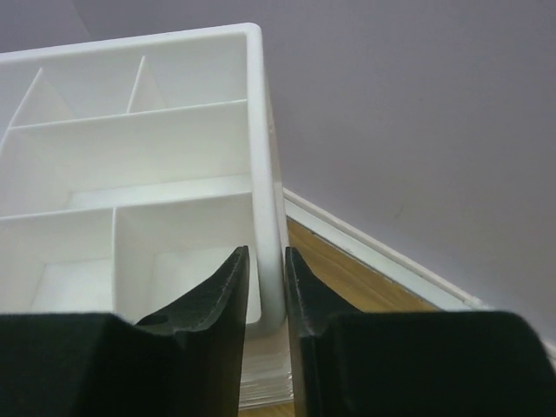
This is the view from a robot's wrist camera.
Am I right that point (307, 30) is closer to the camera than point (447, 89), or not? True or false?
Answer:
False
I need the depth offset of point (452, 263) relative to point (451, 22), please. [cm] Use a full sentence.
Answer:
The depth of point (452, 263) exceeds that of point (451, 22) by 15.4 centimetres.
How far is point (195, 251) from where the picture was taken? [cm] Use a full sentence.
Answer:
The picture puts point (195, 251) at a depth of 19.5 centimetres.
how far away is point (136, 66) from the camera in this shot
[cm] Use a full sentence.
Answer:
The scene depth at point (136, 66) is 20.0 centimetres.
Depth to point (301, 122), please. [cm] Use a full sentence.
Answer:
In camera coordinates, point (301, 122) has a depth of 35.1 centimetres.
